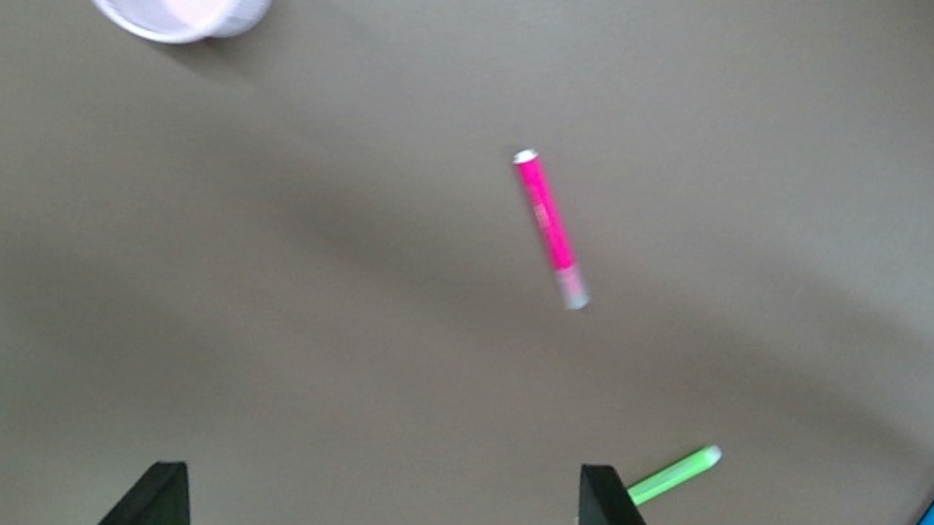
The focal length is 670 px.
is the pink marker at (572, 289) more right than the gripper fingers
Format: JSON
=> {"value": true}
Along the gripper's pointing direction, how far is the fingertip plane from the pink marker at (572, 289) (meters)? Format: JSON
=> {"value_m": 0.363}
